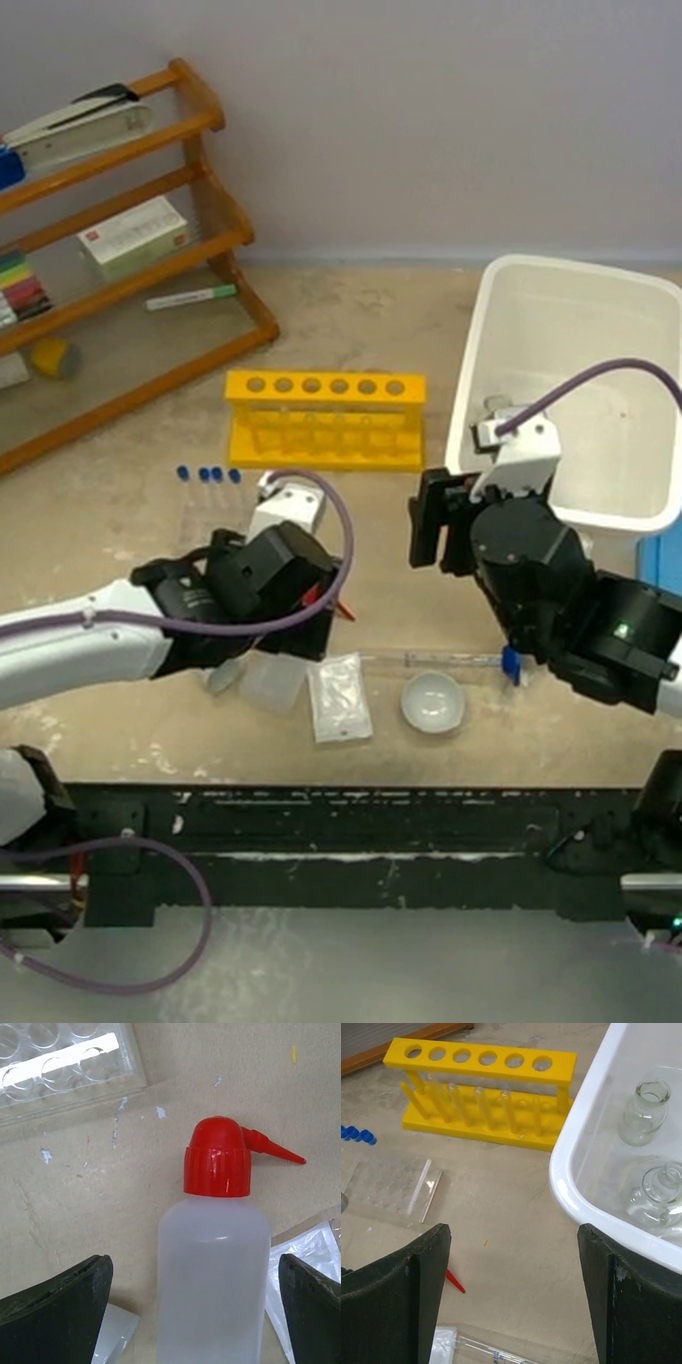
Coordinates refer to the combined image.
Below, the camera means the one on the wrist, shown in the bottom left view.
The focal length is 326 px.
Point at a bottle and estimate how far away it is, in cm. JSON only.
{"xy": [214, 1310], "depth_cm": 16.1}
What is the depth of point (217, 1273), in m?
0.157
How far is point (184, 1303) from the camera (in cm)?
16.2
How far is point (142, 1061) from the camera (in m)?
0.182
